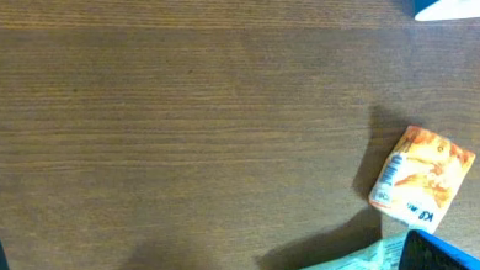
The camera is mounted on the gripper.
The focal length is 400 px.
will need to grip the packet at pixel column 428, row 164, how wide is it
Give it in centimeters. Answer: About 6.0 cm.
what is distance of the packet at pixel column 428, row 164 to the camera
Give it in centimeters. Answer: About 31.7 cm.
